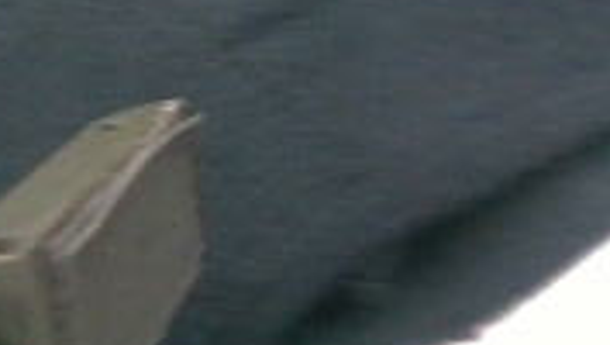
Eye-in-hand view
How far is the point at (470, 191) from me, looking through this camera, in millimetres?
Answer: roughly 152 mm
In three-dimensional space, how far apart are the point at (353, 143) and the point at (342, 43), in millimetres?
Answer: roughly 28 mm
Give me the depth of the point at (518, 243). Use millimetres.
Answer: roughly 146 mm
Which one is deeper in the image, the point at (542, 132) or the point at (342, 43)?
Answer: the point at (342, 43)
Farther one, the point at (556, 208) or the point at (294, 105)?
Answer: the point at (294, 105)
